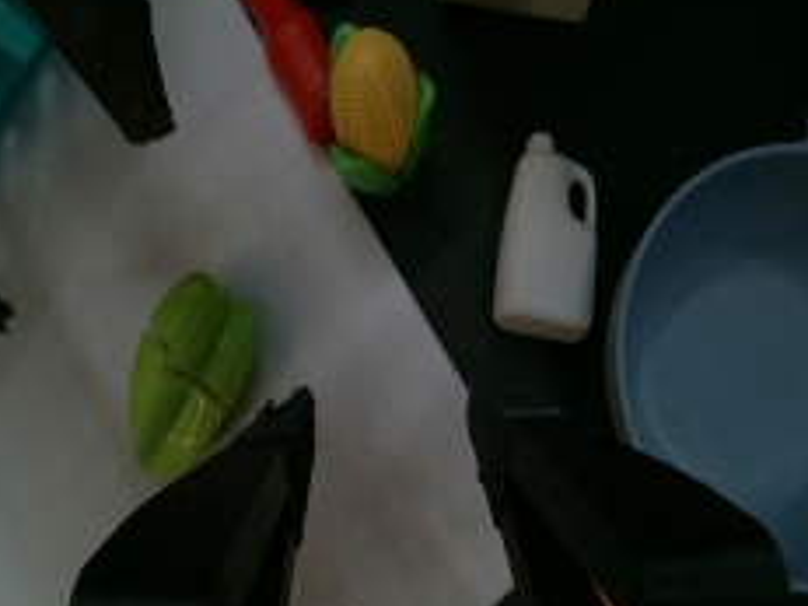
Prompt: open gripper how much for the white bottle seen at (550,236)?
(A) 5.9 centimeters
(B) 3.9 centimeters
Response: (B)

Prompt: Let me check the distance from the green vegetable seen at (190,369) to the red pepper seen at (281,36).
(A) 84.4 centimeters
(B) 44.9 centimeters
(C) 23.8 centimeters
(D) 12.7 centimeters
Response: (D)

